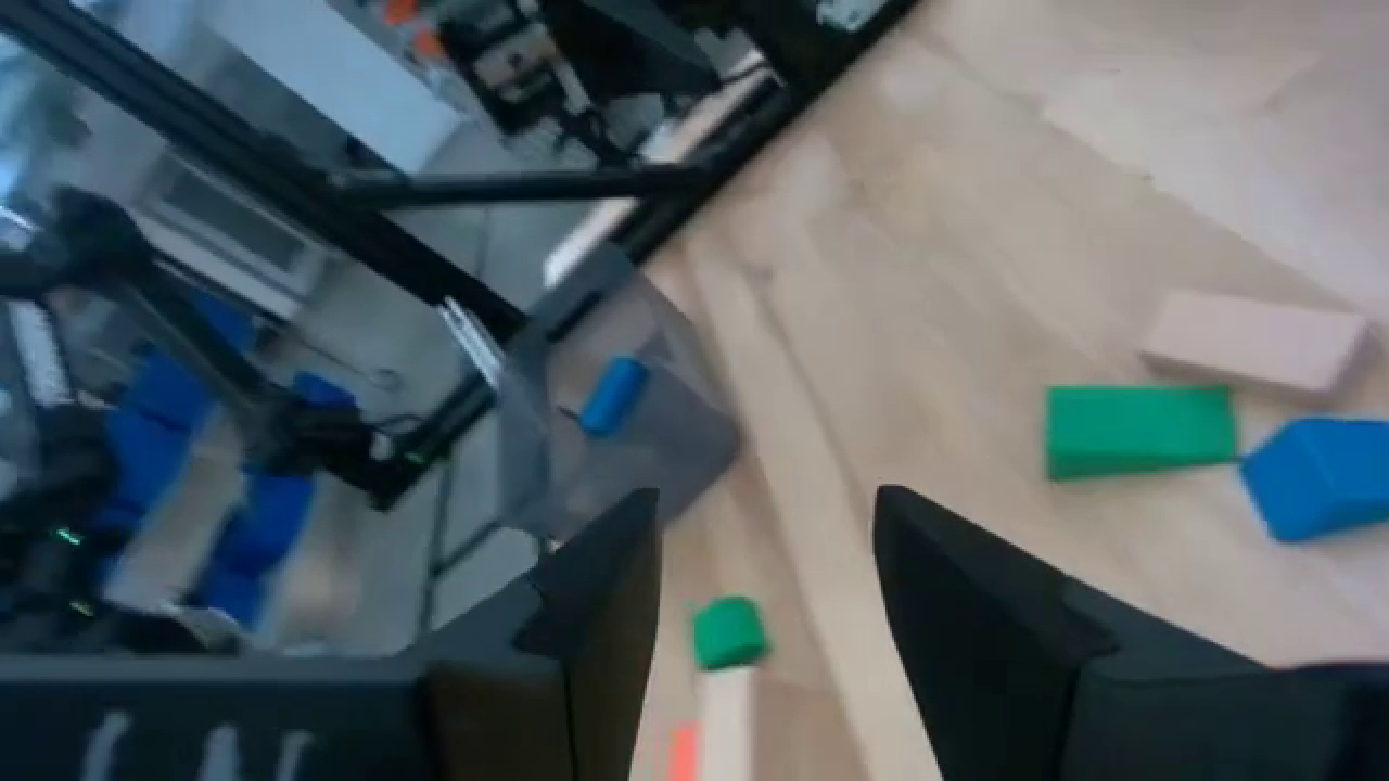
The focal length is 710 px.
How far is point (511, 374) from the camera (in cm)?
53.7
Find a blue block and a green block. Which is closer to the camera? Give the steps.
Blue block: pixel (1314, 476), depth: about 20.6 cm
Green block: pixel (1120, 430), depth: about 25.4 cm
Compare the depths: 20.6 < 25.4
Closer to the camera: blue block
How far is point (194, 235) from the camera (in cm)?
417.7
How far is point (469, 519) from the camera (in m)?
2.611
